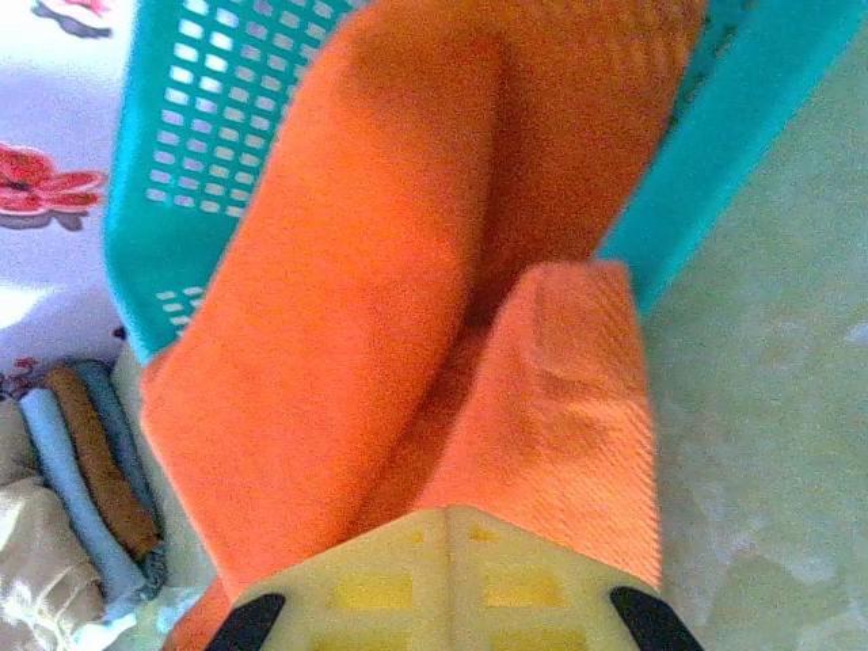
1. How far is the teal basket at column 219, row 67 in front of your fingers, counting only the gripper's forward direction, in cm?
21.7 cm.
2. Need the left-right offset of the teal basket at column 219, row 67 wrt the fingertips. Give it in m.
0.109 m to the left.
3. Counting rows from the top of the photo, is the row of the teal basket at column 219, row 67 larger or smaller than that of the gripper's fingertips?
Smaller.
